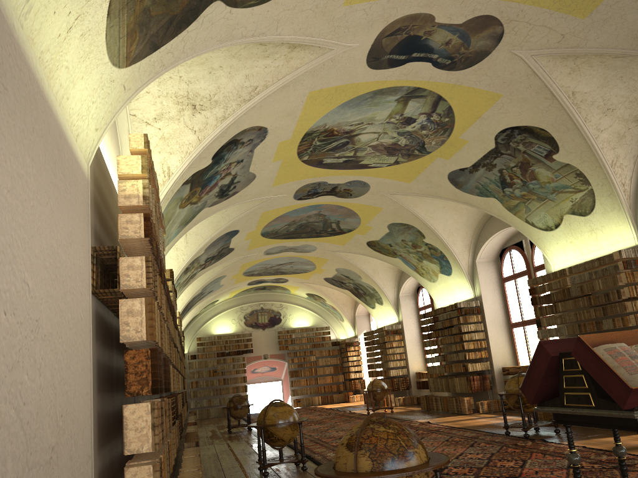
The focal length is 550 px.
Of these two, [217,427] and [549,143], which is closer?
[549,143]

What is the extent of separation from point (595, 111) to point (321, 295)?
955 inches

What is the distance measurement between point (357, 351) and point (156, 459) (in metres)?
29.0

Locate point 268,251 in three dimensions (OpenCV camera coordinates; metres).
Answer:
(-2.26, 0.05, 24.57)

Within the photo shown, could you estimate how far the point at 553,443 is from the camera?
1107cm

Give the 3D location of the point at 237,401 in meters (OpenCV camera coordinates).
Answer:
(-3.18, 5.92, 21.63)

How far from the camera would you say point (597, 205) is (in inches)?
524

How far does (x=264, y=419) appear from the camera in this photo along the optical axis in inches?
443

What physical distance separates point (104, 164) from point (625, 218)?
37.2 feet

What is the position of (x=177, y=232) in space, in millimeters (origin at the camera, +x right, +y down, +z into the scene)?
(-3431, -426, 13372)

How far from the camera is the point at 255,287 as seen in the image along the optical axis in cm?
3416

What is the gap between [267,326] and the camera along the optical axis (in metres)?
35.7

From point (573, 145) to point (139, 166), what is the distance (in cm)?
1000

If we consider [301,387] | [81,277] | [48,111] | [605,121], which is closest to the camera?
[48,111]

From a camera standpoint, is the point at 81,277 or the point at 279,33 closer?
the point at 81,277

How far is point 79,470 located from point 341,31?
7.36 m

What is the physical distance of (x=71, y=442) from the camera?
4.28 m

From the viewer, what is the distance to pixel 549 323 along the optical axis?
48.2 ft

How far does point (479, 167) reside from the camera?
48.4 feet

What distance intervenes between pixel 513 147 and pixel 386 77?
13.9 ft

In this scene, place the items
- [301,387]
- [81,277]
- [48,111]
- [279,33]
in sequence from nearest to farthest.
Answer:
[48,111] < [81,277] < [279,33] < [301,387]

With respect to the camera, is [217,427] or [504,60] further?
[217,427]

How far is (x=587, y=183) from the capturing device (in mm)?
13107
